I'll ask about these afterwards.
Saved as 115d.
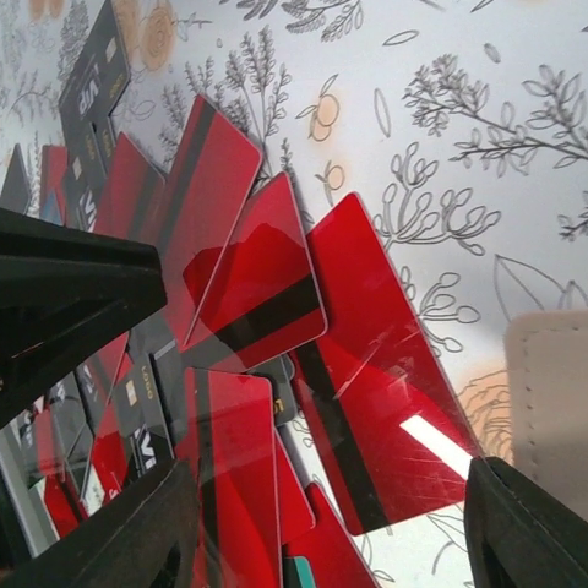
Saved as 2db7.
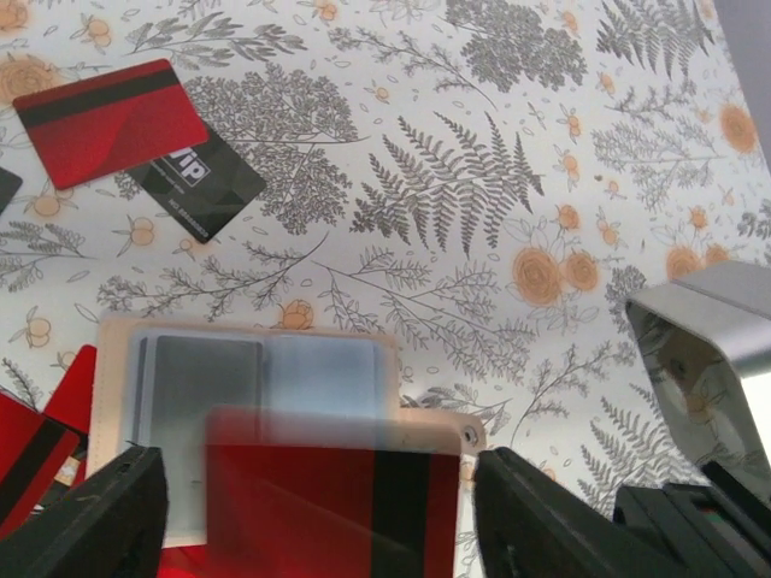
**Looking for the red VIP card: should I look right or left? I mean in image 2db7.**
left

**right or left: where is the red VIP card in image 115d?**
right

